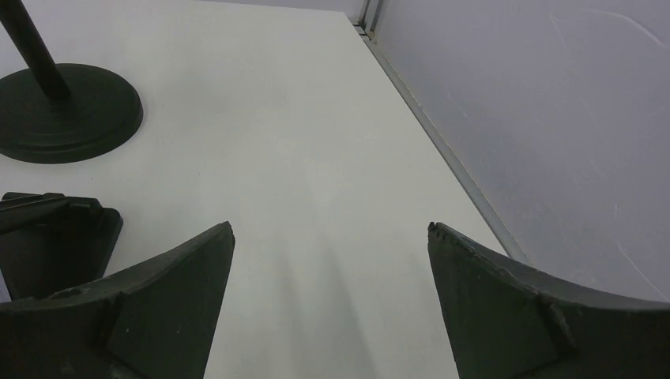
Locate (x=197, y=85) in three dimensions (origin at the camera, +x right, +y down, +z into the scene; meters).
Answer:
(-0.141, -0.109, 0.353)

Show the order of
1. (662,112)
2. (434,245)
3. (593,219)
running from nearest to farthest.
(434,245)
(662,112)
(593,219)

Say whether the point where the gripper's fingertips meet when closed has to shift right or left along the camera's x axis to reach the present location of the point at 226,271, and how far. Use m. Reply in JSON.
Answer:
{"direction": "left", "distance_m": 0.042}

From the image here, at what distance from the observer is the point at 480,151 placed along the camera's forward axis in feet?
1.282

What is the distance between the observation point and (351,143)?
1.140 ft

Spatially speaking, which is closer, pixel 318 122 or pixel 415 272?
pixel 415 272

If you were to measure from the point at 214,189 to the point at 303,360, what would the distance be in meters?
0.147

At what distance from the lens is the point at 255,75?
0.386 metres

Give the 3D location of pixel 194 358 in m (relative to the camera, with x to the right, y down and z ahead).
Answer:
(-0.044, 0.053, 0.108)

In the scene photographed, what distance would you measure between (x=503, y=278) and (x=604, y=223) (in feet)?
0.884

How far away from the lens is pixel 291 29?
0.473 meters

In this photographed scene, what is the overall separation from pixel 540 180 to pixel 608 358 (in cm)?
31.8

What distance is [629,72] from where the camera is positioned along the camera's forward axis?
254mm

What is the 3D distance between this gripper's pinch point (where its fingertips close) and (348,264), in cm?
11.6

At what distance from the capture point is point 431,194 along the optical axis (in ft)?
1.067

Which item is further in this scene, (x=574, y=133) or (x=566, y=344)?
(x=574, y=133)

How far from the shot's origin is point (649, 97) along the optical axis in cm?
24.5

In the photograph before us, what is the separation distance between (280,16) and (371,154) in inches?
11.19

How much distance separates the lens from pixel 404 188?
322mm

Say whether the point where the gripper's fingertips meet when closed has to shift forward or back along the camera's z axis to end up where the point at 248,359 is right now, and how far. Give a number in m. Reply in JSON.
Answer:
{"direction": "forward", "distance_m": 0.052}

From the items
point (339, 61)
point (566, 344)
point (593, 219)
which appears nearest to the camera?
point (566, 344)

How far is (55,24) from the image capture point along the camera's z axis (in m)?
0.367

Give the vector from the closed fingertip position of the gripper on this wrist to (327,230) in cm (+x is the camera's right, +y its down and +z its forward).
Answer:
(-0.3, 1.5, 12.3)

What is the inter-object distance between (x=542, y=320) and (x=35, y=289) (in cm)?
25.4

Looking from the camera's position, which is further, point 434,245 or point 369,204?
point 369,204

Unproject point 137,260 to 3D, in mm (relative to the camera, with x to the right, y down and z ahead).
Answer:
(-130, 46, 225)

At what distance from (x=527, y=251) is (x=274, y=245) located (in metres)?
0.260
